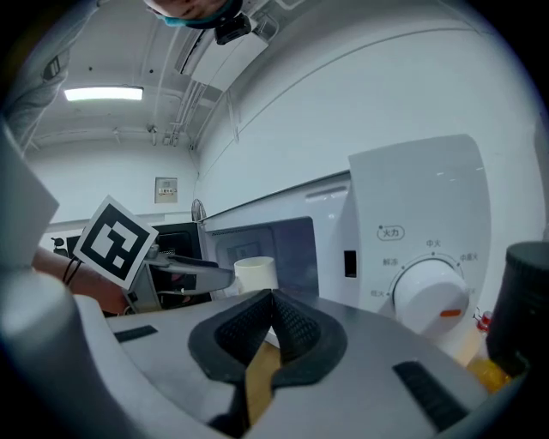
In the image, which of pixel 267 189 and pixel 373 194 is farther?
pixel 267 189

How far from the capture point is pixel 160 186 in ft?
6.743

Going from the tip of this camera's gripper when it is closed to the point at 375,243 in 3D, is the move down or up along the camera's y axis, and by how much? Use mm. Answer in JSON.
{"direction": "up", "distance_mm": 41}

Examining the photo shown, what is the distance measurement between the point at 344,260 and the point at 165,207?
302.8 cm

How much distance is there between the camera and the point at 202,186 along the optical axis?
2266 mm

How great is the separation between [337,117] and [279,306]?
0.983 meters

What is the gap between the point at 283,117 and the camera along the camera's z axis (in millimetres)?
915

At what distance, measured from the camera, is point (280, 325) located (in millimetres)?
84

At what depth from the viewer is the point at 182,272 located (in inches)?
5.43

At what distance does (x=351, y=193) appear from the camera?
3.59 inches

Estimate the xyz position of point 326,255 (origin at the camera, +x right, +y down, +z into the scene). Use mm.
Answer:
(47, 30, 111)

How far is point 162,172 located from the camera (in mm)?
2065

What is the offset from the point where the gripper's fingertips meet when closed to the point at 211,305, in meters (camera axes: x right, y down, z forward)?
(-0.034, 0.001, -0.035)

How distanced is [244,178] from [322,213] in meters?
1.355

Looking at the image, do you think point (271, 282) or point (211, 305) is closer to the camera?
point (211, 305)

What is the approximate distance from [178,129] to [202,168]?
961 mm

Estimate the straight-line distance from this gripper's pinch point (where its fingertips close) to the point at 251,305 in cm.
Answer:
3.0

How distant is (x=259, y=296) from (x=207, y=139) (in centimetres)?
292.6

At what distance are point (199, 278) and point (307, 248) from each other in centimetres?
31.7

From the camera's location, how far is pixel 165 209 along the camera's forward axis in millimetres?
2123

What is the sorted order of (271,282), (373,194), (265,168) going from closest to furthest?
(373,194)
(271,282)
(265,168)

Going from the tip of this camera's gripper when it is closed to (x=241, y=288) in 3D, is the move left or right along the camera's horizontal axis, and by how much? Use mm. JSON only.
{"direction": "left", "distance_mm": 47}

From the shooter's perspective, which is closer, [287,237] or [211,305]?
[211,305]

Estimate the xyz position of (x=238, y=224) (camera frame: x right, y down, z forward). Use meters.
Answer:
(-0.055, 0.002, 0.195)

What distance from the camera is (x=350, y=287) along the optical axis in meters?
0.097

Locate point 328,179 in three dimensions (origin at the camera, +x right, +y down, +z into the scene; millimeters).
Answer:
(45, -37, 103)

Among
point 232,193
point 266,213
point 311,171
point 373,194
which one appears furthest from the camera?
point 232,193
